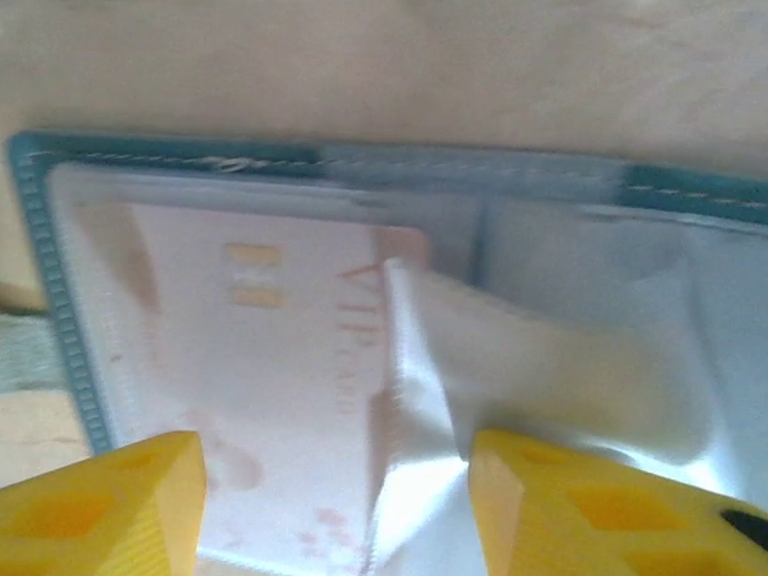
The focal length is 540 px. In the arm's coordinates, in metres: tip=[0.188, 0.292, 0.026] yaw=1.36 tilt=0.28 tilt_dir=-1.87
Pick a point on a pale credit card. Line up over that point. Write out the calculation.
Pale credit card: at (267, 321)
Going straight down, the gripper lands at: (352, 414)
Offset right in the picture ≈ -0.015 m
Offset up in the picture ≈ 0.018 m
Picture right, in the arm's axes = (cos(yaw), sin(yaw)) = (cos(1.36), sin(1.36)) = (0.209, 0.978)
Picture up, in the arm's axes = (-sin(yaw), cos(yaw)) = (-0.978, 0.209)
Move = offset right · picture right + offset up · picture up = -0.015 · (0.209, 0.978) + 0.018 · (-0.978, 0.209) = (-0.021, -0.011) m
Target = tip + move = (0.188, 0.292) + (-0.021, -0.011) = (0.167, 0.281) m
Distance to move = √((-0.021)² + (-0.011)²) = 0.024 m
Lined up already (within 0.02 m)? 0.024 ≥ 0.02, so no
